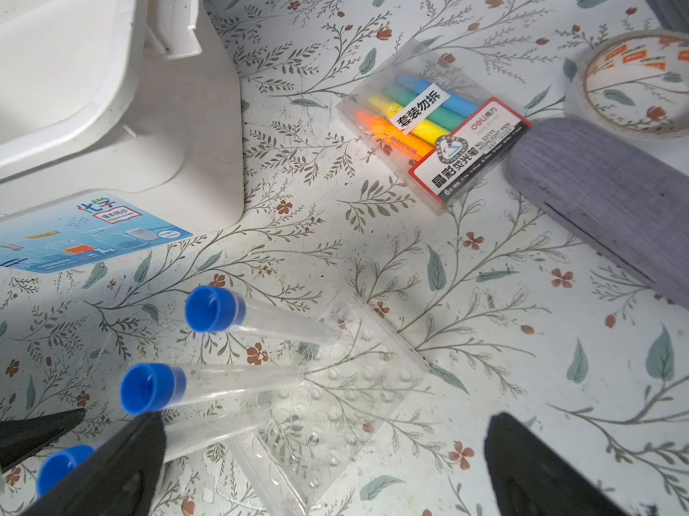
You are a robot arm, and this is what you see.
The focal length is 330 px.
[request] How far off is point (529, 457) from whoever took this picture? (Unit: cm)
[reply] The camera is 8.5 cm from point (529, 457).
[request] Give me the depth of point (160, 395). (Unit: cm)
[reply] Maybe 11.4 cm.
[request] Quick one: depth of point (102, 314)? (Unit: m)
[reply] Maybe 0.323 m.
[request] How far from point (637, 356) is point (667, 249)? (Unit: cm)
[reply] Just about 6.6 cm.
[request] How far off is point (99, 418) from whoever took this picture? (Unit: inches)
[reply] Approximately 11.6 in.
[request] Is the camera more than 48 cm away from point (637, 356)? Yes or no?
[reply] No
